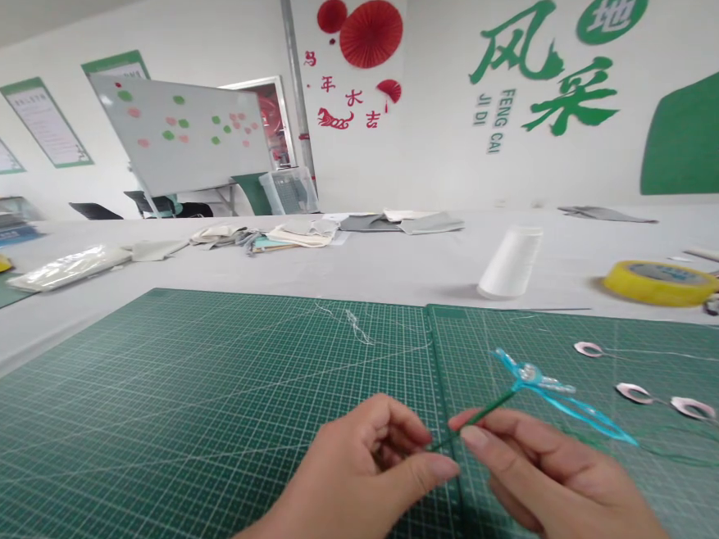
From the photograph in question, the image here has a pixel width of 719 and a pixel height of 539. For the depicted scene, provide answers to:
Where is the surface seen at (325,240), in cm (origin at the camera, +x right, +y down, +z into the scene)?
(-11.3, -12.1, 79.1)

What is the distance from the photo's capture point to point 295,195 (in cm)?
263.3

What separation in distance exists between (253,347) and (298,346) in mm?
70

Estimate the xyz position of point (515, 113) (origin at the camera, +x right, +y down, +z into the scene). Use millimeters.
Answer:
(1387, -1867, 2440)

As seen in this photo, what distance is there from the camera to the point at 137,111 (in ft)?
4.829

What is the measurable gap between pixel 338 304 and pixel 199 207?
4543mm

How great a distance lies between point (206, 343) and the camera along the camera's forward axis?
1.279ft

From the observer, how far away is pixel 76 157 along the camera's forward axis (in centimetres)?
424.1

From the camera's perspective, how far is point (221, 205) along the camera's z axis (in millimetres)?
3583

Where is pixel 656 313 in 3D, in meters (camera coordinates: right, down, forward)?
(0.464, 0.089, 0.488)

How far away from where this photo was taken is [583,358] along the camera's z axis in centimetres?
38.1

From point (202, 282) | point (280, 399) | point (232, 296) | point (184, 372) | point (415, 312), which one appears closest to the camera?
point (280, 399)

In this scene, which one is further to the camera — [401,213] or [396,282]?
[401,213]

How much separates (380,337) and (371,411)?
210mm

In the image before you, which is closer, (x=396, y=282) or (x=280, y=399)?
(x=280, y=399)

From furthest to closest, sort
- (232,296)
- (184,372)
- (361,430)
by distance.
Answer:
(232,296) → (184,372) → (361,430)

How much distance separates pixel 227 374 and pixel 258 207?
234.5cm

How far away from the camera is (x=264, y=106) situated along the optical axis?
2.504m

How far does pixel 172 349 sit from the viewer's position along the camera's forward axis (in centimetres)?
37.9

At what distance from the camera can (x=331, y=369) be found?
34.5 cm

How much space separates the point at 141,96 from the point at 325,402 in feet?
8.292

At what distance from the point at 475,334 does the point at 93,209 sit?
297.8 cm

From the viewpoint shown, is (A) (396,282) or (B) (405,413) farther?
(A) (396,282)
